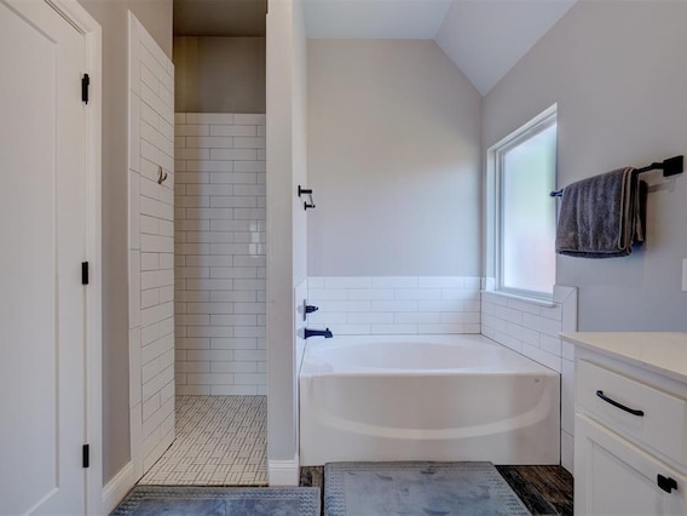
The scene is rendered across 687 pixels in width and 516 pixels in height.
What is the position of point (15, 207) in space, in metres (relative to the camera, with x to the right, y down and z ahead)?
(-1.03, -0.16, 1.06)

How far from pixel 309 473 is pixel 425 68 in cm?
296

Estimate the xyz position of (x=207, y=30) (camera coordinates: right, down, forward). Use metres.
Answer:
(-1.07, -1.78, 2.69)

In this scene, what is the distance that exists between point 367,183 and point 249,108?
44.4 inches

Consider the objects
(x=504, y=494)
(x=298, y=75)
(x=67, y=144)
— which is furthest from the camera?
(x=298, y=75)

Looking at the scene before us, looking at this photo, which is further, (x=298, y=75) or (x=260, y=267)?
(x=260, y=267)

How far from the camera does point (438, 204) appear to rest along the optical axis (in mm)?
2868

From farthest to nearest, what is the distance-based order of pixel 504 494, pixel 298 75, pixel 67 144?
1. pixel 298 75
2. pixel 504 494
3. pixel 67 144

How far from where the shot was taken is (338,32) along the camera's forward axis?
2.70 metres

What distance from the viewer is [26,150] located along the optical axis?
109 centimetres

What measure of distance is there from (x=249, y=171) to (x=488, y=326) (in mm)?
2265

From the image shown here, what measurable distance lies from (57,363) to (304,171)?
5.87ft

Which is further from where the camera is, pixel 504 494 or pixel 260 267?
pixel 260 267

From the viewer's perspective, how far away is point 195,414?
8.06 ft

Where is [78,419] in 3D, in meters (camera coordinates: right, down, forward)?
(-1.03, 0.63, 1.32)

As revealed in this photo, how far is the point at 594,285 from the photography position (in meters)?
1.71

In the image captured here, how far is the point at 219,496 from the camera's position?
1.61m

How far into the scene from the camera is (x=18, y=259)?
1.08 meters

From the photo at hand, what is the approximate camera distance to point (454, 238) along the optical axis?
288 cm

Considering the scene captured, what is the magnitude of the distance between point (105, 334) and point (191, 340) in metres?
1.36

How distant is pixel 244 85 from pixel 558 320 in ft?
9.10

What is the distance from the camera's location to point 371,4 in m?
2.45
